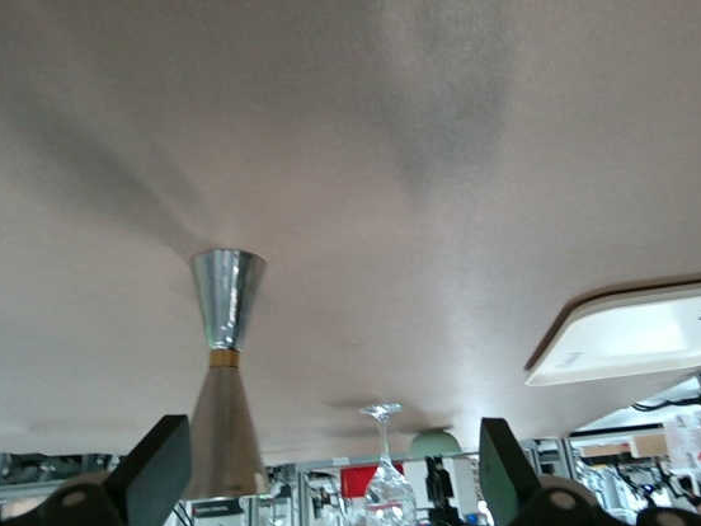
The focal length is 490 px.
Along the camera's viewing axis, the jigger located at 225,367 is 241 millimetres out.
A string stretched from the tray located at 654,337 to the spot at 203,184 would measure 466 millimetres.
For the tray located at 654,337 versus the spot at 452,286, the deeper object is the tray located at 654,337.
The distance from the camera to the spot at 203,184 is 199 millimetres.
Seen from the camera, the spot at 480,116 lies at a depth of 172 millimetres.
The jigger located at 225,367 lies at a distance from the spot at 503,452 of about 152 millimetres.
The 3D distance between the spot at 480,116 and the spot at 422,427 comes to 1019 millimetres.
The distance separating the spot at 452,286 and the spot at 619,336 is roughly 237 millimetres.
